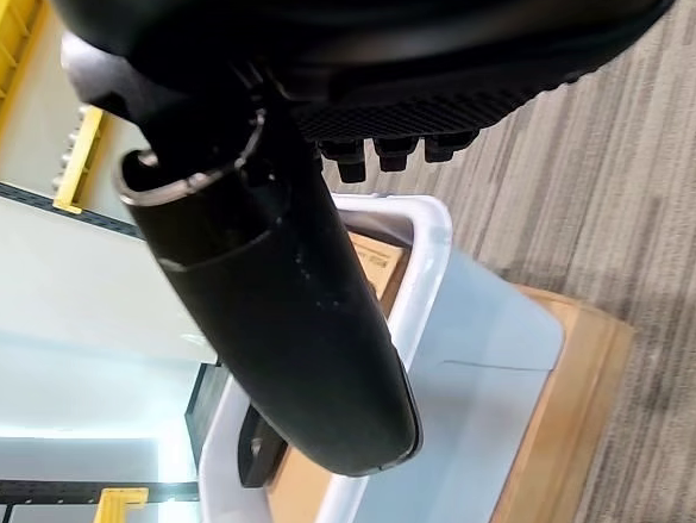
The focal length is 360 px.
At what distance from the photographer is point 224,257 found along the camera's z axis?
5.4 cm

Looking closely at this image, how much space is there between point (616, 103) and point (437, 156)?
82.7 centimetres

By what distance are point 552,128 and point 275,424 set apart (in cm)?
94.0

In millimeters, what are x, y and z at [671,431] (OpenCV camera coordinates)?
(454, 239, 492)

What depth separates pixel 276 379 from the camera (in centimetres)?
6.6

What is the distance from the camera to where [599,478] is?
0.521 metres

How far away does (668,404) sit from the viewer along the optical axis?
1.655 ft

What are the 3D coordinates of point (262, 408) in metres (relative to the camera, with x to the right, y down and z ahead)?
(-0.017, 0.029, 0.071)

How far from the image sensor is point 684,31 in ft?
2.067

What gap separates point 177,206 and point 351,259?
2.9 centimetres

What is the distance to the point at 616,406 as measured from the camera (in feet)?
1.714

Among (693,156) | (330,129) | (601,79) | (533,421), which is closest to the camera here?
(330,129)

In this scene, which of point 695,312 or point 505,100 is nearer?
point 505,100

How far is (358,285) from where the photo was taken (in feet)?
0.218

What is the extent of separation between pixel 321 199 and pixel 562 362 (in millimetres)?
492

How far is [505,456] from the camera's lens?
1.367ft

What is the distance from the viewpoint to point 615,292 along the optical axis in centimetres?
60.6

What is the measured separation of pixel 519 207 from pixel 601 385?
44.3 cm

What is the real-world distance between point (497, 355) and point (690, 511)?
378mm

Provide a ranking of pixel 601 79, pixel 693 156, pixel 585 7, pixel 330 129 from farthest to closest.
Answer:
pixel 601 79
pixel 693 156
pixel 330 129
pixel 585 7

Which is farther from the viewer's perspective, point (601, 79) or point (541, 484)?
point (601, 79)

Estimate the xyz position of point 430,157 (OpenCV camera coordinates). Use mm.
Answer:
(25, -32, 110)

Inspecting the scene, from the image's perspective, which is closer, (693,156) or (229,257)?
(229,257)
